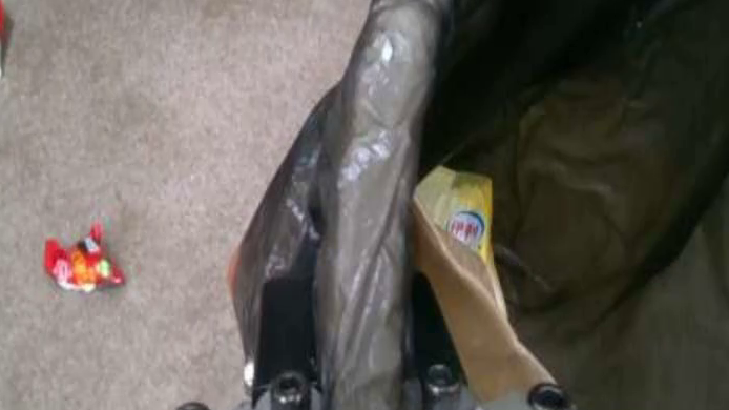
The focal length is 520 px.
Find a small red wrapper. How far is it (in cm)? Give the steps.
Location: (80, 268)
Opposite edges: (48, 274), (105, 255)
Apparent size = √((105 − 48)² + (274 − 255)²) = 60 px
Physical size ≈ 4.8 cm
Distance = focal length × physical size / apparent size = 520 × 4.8 / 60 = 41.6 cm
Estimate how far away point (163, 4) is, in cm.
62.9
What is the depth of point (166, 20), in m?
0.615
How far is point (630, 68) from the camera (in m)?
0.194
